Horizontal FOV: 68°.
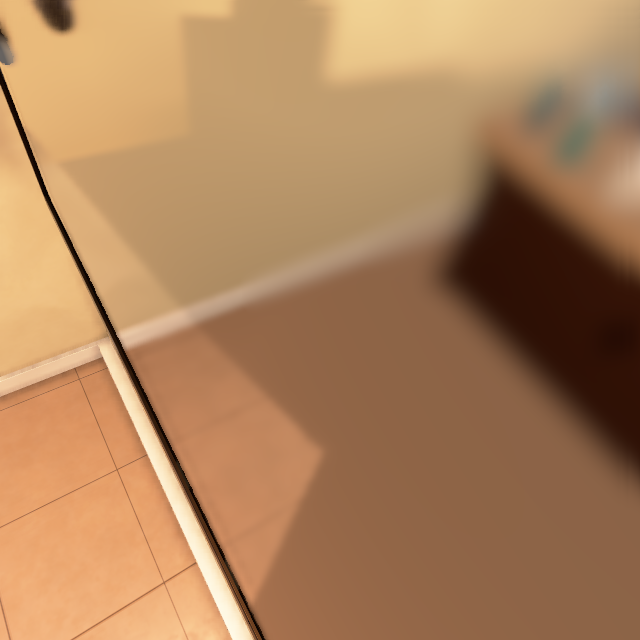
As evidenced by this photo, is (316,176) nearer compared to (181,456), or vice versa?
(316,176)

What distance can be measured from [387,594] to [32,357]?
6.422 feet

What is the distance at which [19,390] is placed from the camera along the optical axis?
5.982 ft

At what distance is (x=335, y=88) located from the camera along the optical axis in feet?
0.250

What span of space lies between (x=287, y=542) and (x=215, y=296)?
0.136 m

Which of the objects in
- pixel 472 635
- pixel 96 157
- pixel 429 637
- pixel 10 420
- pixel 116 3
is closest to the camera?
pixel 472 635

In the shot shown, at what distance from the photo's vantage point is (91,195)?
380 millimetres

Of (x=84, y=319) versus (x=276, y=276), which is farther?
(x=84, y=319)

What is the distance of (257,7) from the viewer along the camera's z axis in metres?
0.086

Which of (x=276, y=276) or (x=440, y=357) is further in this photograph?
(x=276, y=276)

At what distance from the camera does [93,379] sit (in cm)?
189.4

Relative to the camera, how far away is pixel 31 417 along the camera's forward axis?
176.7 centimetres

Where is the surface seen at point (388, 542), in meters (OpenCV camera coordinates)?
(0.018, 0.060, 0.128)

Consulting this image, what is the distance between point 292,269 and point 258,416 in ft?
0.317

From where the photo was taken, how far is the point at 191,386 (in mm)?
313

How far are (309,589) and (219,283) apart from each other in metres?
0.164

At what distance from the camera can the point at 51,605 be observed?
1.434m

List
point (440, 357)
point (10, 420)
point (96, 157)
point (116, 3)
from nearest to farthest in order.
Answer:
point (440, 357), point (116, 3), point (96, 157), point (10, 420)

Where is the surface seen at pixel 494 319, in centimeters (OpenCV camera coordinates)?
(2.4, 0.0, 6.6)

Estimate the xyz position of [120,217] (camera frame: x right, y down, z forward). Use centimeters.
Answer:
(-12.6, -6.5, 30.1)

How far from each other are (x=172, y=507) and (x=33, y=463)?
0.543m

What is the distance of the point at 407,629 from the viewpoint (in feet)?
0.460

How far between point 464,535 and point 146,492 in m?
1.786
